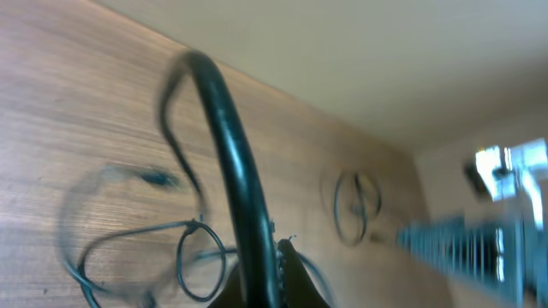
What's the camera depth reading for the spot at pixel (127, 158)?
About 406 millimetres.
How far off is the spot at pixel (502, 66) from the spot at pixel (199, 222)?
About 748 millimetres apart.
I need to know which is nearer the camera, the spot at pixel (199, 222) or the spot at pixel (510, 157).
That's the spot at pixel (510, 157).
